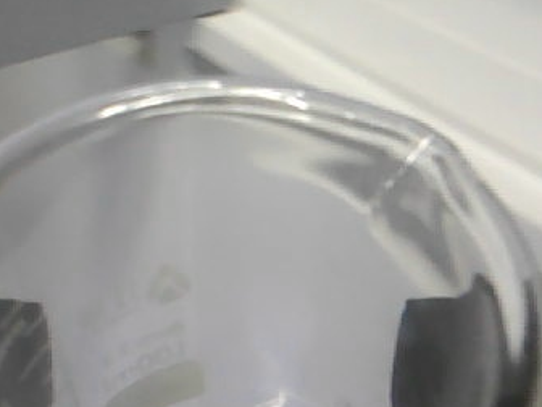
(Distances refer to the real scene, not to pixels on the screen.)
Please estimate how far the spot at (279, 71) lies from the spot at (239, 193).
33.1 cm.
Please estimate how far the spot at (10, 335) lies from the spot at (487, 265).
5.9 cm.
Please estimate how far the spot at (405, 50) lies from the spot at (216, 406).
34.7 cm.
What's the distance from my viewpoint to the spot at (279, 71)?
43.4 cm.
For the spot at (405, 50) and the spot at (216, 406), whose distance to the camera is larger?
The spot at (405, 50).
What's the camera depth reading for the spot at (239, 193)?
11.0 cm.
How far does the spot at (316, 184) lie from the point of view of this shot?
10.9 cm.
